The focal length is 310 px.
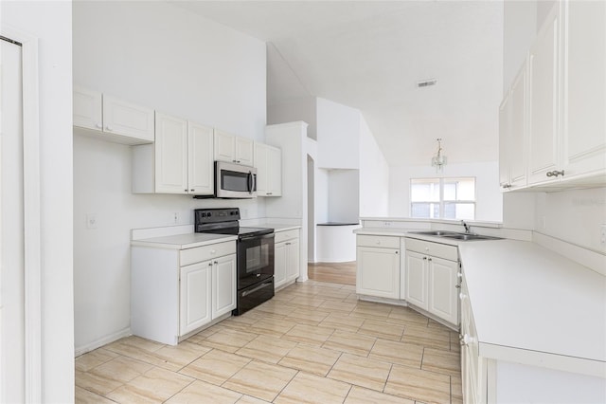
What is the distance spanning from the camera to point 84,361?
8.15ft

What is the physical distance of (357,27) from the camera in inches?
176

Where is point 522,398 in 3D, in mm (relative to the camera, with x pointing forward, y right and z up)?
(869, 606, -543)

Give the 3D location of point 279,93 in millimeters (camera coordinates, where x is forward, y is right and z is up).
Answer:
(6496, -480, 2242)

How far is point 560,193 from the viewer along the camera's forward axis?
87.1 inches

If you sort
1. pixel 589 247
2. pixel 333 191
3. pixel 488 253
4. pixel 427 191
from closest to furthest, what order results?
pixel 589 247 → pixel 488 253 → pixel 333 191 → pixel 427 191

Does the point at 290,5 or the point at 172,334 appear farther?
the point at 290,5

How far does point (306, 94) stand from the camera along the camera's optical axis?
6414 millimetres

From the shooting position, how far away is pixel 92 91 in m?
2.39

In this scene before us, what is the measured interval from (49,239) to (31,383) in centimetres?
71

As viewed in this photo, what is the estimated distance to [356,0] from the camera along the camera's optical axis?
3828 millimetres

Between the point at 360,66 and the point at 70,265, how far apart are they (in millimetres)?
5123

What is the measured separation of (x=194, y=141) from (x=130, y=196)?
0.84m

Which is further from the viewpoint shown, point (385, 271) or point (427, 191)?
point (427, 191)

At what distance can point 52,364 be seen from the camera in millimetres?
1647

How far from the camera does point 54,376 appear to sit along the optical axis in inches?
65.2

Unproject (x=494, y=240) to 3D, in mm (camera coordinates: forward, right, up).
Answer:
(2914, 1779, -356)

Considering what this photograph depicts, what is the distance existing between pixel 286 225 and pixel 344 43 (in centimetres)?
296

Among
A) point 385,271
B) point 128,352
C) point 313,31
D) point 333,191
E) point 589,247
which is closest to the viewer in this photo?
point 589,247

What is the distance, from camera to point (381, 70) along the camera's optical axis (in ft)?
18.0

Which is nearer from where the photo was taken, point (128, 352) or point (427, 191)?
point (128, 352)

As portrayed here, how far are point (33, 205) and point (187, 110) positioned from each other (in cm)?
238

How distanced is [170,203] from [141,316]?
1.16m
